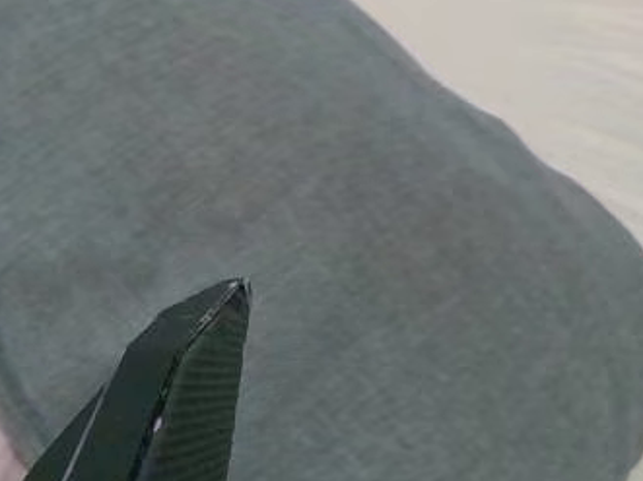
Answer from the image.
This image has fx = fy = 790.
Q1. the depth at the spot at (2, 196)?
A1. About 212 mm

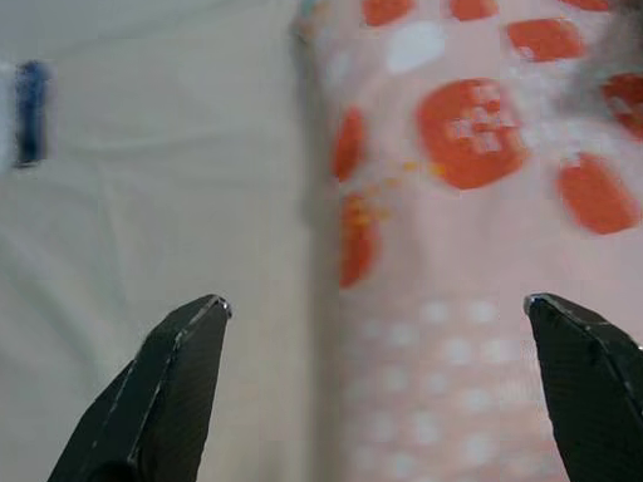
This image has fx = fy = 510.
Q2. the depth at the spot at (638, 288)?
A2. About 257 mm

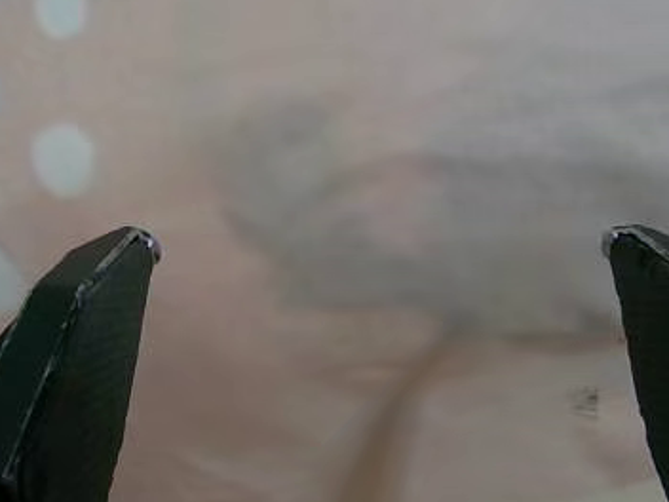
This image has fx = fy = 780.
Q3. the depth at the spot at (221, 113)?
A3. About 144 mm

